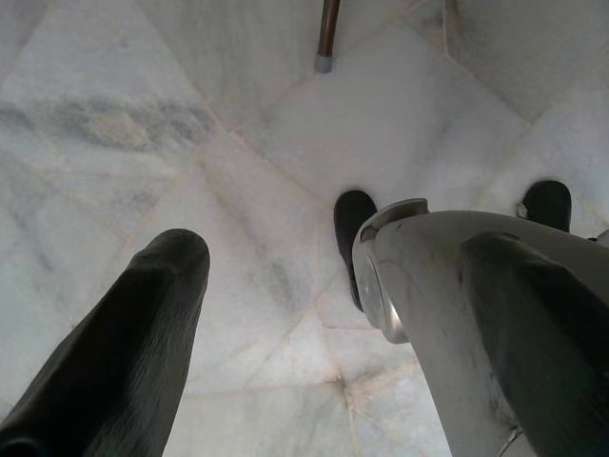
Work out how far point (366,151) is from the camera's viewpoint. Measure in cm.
approximately 56.2 centimetres
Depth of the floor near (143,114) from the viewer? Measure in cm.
approximately 56.3 centimetres
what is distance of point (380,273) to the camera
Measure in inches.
approximately 9.8 inches
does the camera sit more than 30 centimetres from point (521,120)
yes
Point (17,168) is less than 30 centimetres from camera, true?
no
